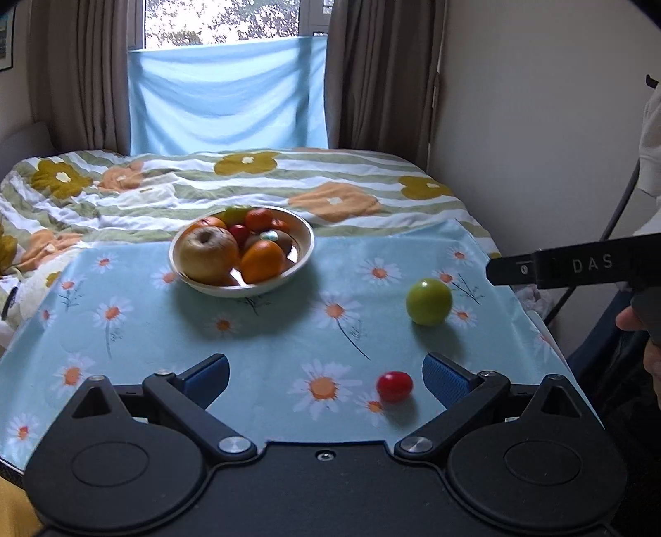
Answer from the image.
What's the depth to point (x=436, y=200) (centimeters)?
About 97.1 cm.
Point (x=160, y=494) vs point (x=312, y=330), which is nearer the lens?
Point (x=160, y=494).
Point (x=193, y=250) — depth (centimeters)?
About 32.5 cm.
Check if point (x=248, y=220) is closer to camera than point (x=176, y=361). (yes/no)
No.
Is point (x=471, y=187) more distant from the camera than 50 cm? (yes/no)
Yes.
I'd like to know the distance between point (x=248, y=220) and point (x=471, y=187). I need it in centimeters.
About 107.6 cm.
